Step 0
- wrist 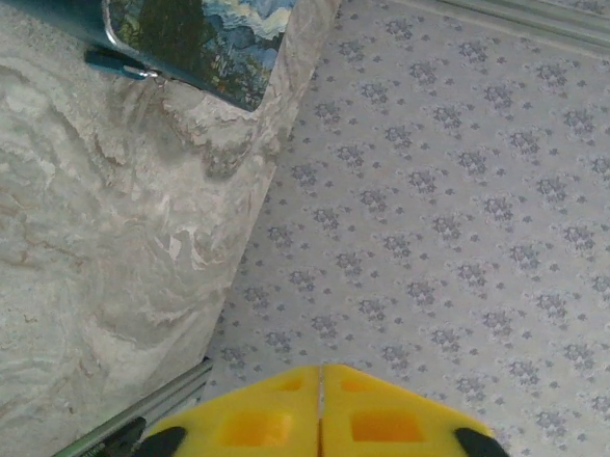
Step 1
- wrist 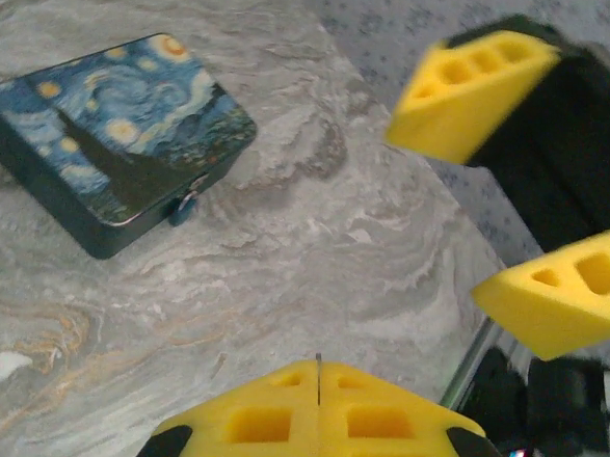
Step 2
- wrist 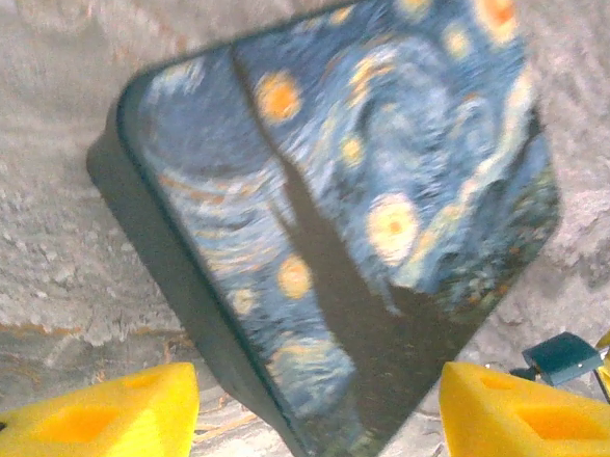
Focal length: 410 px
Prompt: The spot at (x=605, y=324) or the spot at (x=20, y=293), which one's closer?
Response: the spot at (x=20, y=293)

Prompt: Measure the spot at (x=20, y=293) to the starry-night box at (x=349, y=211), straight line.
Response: ~11.3 cm

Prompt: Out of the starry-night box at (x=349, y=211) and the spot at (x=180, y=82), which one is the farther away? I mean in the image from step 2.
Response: the starry-night box at (x=349, y=211)

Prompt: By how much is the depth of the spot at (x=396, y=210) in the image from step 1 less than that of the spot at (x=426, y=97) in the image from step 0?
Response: 12.5 cm

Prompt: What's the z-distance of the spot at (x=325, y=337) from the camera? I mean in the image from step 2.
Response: ~11.6 cm

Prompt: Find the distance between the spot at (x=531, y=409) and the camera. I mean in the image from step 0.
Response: ~64.0 cm

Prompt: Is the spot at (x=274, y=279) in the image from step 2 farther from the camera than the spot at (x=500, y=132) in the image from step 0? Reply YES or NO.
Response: NO

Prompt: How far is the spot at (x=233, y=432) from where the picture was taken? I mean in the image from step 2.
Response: ~18.0 cm

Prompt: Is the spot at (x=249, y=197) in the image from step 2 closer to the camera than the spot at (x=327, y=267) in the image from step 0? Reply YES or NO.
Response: YES

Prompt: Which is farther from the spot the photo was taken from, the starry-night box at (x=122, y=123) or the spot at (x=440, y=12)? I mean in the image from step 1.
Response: the spot at (x=440, y=12)

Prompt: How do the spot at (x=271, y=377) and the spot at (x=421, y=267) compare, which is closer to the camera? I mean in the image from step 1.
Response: the spot at (x=271, y=377)

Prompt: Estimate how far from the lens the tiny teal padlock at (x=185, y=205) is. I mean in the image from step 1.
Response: ~36.1 cm

